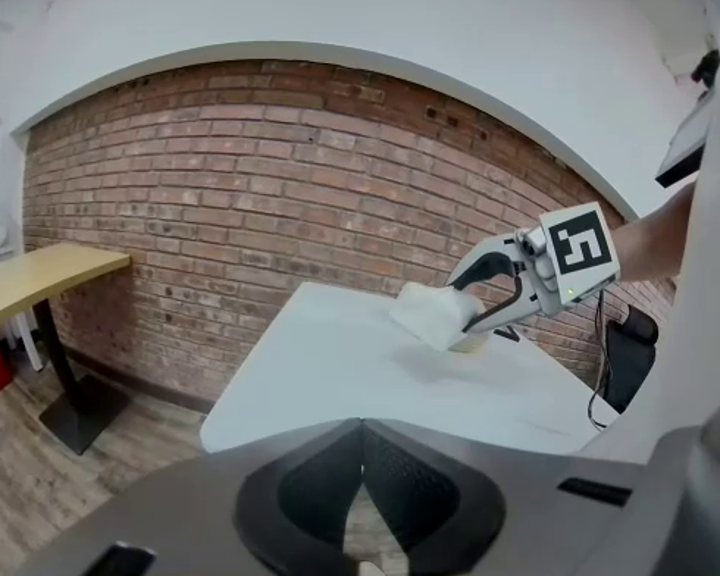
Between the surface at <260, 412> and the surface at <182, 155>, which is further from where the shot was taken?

the surface at <182, 155>

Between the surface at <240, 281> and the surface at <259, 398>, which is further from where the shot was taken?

the surface at <240, 281>

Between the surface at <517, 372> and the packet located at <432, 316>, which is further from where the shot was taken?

the surface at <517, 372>

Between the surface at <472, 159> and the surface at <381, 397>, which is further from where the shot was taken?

the surface at <472, 159>

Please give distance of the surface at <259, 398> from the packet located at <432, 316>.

about 23.1cm

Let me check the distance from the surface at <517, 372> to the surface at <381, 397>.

about 36.7cm

